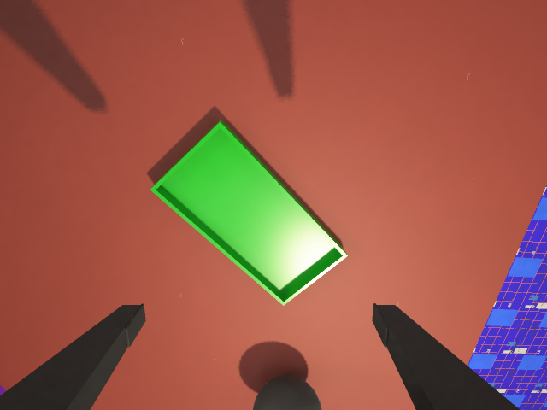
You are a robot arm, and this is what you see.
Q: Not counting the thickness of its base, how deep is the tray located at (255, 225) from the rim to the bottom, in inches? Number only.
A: 0.3
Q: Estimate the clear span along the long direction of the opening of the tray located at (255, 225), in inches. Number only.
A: 4.9
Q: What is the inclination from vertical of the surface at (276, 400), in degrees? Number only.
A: 13
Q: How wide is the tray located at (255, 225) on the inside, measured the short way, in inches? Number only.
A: 2.2
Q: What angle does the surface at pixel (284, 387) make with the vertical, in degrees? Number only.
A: 6
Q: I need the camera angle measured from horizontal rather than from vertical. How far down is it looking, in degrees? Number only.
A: 67
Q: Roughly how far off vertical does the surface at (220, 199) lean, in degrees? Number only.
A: 90
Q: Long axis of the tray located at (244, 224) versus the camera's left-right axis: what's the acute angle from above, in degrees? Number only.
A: 48
